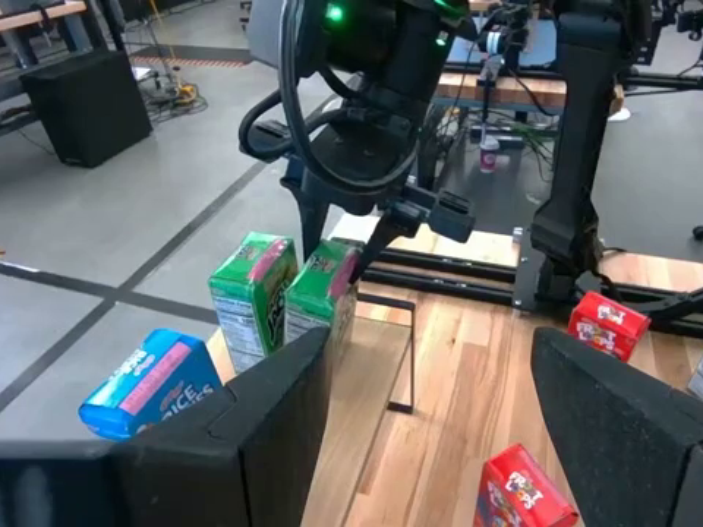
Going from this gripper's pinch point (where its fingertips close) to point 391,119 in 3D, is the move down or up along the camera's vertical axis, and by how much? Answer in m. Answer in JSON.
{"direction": "up", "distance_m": 0.117}

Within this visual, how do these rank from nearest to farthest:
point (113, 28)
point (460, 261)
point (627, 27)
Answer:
point (627, 27), point (460, 261), point (113, 28)

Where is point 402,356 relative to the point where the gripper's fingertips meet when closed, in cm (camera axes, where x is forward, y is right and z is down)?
(35.2, 3.0, 7.1)

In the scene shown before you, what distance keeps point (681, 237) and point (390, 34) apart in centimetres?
237.9

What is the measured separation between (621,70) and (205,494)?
54.5 centimetres

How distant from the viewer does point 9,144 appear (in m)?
3.552

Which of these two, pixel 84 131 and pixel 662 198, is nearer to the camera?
pixel 662 198

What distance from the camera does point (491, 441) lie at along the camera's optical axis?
0.536m

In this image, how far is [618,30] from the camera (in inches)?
16.65

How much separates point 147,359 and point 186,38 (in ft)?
19.857

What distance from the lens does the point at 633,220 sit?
88.38 inches

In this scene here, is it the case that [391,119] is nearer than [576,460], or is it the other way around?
[576,460]

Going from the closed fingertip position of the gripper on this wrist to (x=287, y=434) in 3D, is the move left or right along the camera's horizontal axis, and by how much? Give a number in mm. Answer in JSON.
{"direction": "left", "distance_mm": 30}

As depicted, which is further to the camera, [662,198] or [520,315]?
[662,198]

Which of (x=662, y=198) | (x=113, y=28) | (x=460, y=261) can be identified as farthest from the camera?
(x=113, y=28)

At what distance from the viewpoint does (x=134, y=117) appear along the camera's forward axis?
11.133 feet

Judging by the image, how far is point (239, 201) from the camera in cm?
276.5

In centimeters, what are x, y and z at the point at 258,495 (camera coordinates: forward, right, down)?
(6.5, -1.2, 3.2)

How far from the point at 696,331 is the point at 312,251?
1.875 ft

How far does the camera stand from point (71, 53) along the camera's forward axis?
345.6 centimetres

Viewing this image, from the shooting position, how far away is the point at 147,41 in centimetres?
517.4

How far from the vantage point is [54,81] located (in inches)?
111.97

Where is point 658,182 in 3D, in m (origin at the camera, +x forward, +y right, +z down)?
(2.515, 1.732, -0.460)

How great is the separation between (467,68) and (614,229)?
1.165m

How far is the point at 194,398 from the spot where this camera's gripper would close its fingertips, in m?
0.269

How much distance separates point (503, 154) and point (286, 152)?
8.349 ft

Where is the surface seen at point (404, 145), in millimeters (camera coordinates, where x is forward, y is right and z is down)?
(315, 36, -78)
